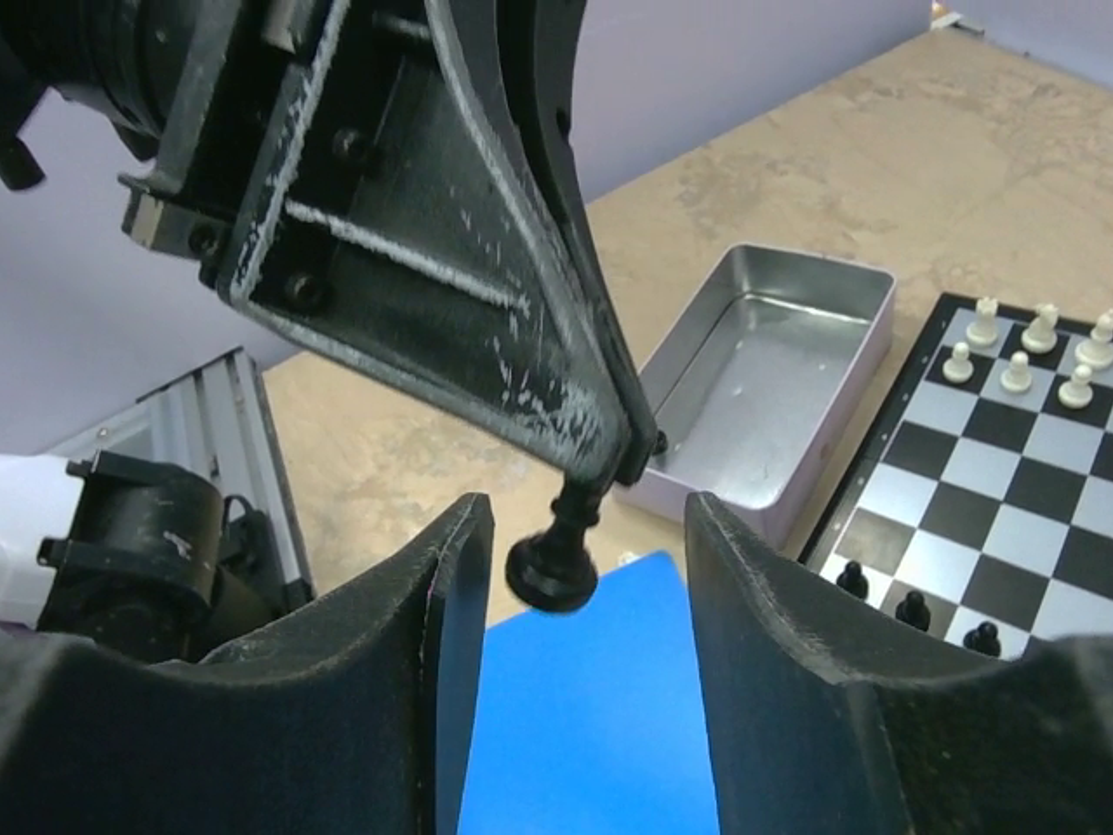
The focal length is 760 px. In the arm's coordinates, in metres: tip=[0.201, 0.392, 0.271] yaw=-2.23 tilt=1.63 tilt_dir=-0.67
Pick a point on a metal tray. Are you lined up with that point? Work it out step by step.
Metal tray: pixel (762, 364)
Going straight down, the gripper lands at: (586, 506)
Gap right in the image ≈ 0.053 m
Gap up in the image ≈ 0.278 m
Image right, in the arm's axes = (cos(yaw), sin(yaw)) = (cos(-2.23), sin(-2.23)) = (-0.612, -0.790)
Image up, in the arm's axes = (-sin(yaw), cos(yaw)) = (0.790, -0.612)
Move = gap right × image right + gap up × image up = 0.053 × (-0.612, -0.790) + 0.278 × (0.790, -0.612) = (0.187, -0.212) m
New position = tip + move = (0.201, 0.392) + (0.187, -0.212) = (0.388, 0.180) m
Distance to move = √(0.187² + (-0.212)²) = 0.283 m
Lined up (within 0.02 m)? 0.283 ≥ 0.02, so no
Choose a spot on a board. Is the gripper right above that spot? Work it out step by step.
Board: pixel (1065, 522)
Going straight down, the gripper lands at: (586, 506)
Gap right in the image ≈ 0.180 m
Gap up in the image ≈ 0.124 m (as if seen from straight overhead; perspective puts the point's pixel below the landing spot)
Image right, in the arm's axes = (cos(yaw), sin(yaw)) = (cos(-2.23), sin(-2.23)) = (-0.612, -0.790)
Image up, in the arm's axes = (-sin(yaw), cos(yaw)) = (0.790, -0.612)
Move = gap right × image right + gap up × image up = 0.180 × (-0.612, -0.790) + 0.124 × (0.790, -0.612) = (-0.012, -0.218) m
New position = tip + move = (0.201, 0.392) + (-0.012, -0.218) = (0.189, 0.174) m
Distance to move = √((-0.012)² + (-0.218)²) = 0.218 m
Lined up (within 0.02 m)? 0.218 ≥ 0.02, so no
